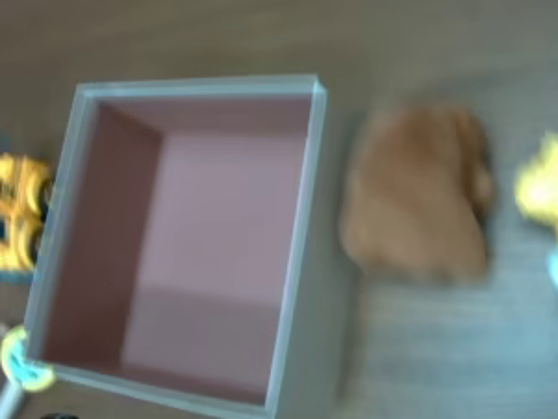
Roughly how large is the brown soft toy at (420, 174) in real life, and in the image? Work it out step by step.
True size ≈ 9.8 cm
Edge pixels: (410, 276), (428, 107)
Apparent size = √((428 - 410)² + (276 - 107)²) = 170 px
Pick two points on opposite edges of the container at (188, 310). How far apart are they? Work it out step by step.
True size ≈ 20.3 cm
Edge pixels: (173, 407), (222, 79)
Apparent size = √((222 - 173)² + (407 - 79)²) = 332 px
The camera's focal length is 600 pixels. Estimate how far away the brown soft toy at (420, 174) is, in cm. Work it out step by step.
Depth = focal length · true size / apparent size = 600 · 9.8 / 170 = 34.6 cm
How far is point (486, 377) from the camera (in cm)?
37.0
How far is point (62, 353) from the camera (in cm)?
41.5
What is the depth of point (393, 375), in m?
0.391
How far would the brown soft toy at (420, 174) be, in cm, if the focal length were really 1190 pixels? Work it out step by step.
Depth = focal length · true size / apparent size = 1190 · 9.8 / 170 = 68.6 cm
